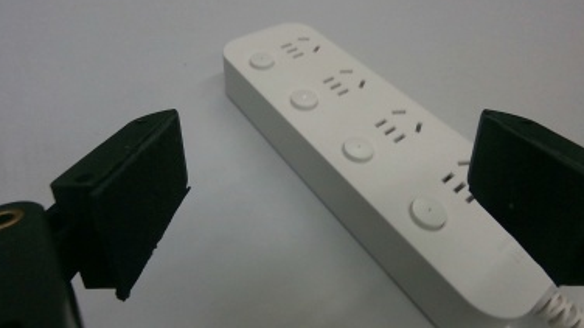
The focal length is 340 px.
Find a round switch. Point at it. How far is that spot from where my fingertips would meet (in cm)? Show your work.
Where the fingertips would meet: pixel (319, 127), depth ≈ 10.8 cm
Round switch: pixel (426, 209), depth ≈ 13.8 cm
Forward = object depth - fingertip depth = 13.8 - 10.8 = 3.0 cm
Right of the fingertips ≈ 4.5 cm
Down from the fingertips ≈ 3.2 cm
Distance = sqrt(forward^2 + right^2 + down^2) = sqrt(3.0^2 + 4.5^2 + 3.2^2) = 6.3 cm
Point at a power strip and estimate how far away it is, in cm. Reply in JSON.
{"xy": [376, 154], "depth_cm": 15.9}
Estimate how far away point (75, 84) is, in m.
0.229
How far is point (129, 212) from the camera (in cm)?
7.1
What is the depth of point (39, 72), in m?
0.237
